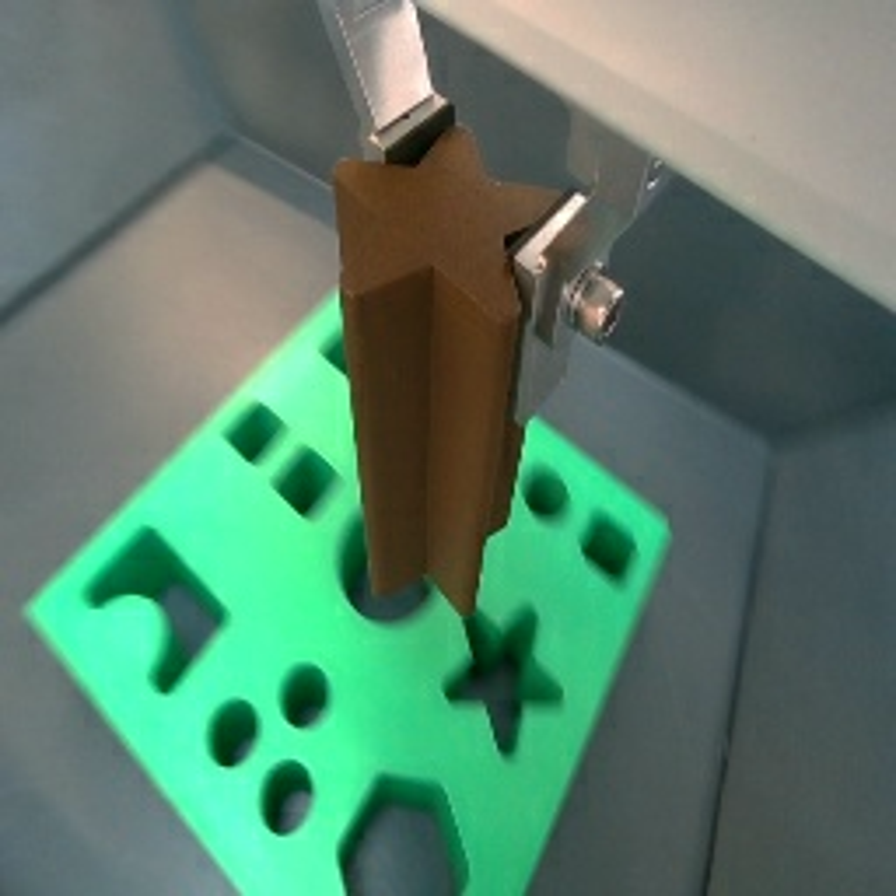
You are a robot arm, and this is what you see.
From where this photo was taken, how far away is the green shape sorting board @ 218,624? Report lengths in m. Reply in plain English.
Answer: From the lens, the green shape sorting board @ 218,624 is about 0.293 metres away.
